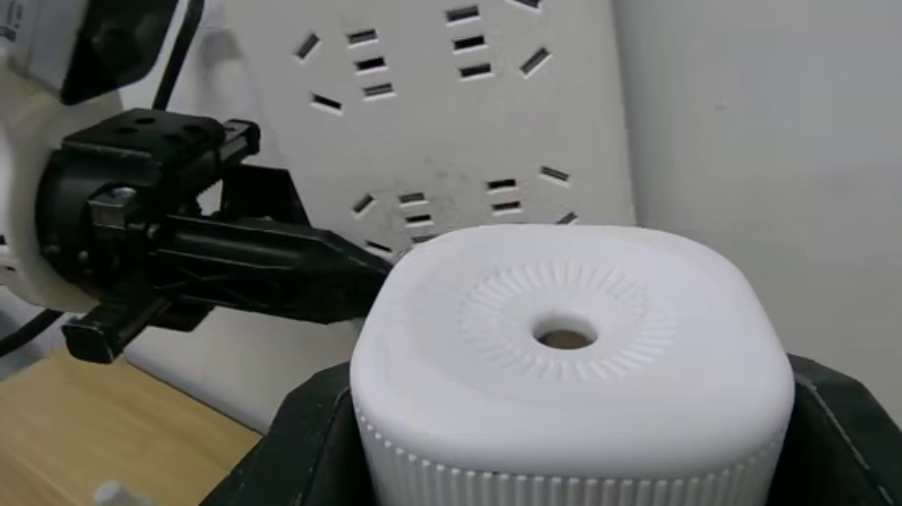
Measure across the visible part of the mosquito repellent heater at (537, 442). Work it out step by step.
Physical size ≈ 4.9 cm
Edge pixels: (361, 438), (780, 449)
Size in the image = √((780 - 361)² + (449 - 438)²) = 419 px
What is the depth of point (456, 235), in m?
0.103
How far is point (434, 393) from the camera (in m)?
0.069
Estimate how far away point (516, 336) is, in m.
0.081
